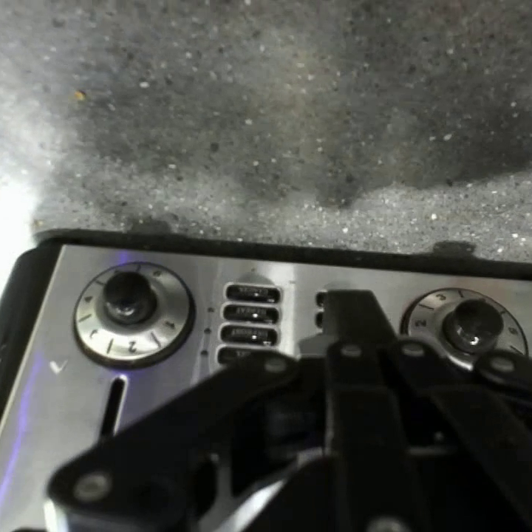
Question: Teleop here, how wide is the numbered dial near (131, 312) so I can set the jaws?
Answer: 0.048 m

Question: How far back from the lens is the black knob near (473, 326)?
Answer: 0.215 m

